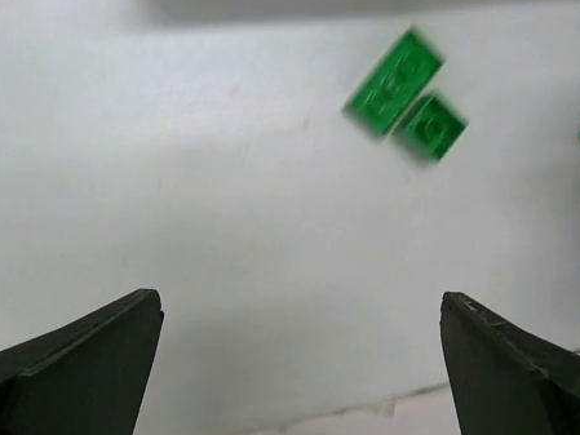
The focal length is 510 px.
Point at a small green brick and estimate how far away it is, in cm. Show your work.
Location: (410, 65)
Edge pixels: (363, 123), (427, 43)
Apparent size = √((427 - 363)² + (123 - 43)²) = 102 px
Physical size ≈ 6.6 cm
Distance from the camera = focal length · physical size / apparent size = 510 · 6.6 / 102 = 33.0 cm
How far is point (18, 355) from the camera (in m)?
0.094
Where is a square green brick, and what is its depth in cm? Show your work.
Location: (433, 127)
Edge pixels: (412, 109), (451, 145)
Apparent size = √((451 - 412)² + (145 - 109)²) = 53 px
Physical size ≈ 3.5 cm
Distance from the camera = focal length · physical size / apparent size = 510 · 3.5 / 53 = 33.7 cm
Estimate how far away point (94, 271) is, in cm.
30.7
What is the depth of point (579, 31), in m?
0.357
